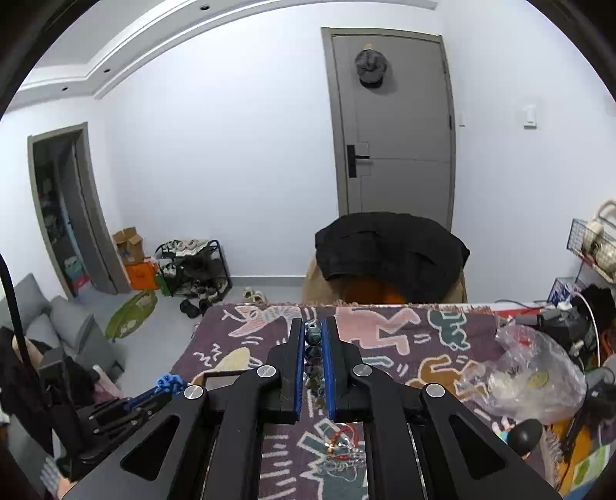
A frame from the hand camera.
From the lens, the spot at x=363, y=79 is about 1.14 metres away.
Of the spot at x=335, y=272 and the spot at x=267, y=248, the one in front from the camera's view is the spot at x=335, y=272.
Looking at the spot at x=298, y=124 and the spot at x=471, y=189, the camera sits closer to the spot at x=471, y=189.
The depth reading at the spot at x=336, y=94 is 1.28 metres.
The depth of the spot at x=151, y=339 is 1.52 metres.
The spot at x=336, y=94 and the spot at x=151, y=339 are 2.27 metres apart.
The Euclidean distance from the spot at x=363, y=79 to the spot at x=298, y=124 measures 0.55 metres.
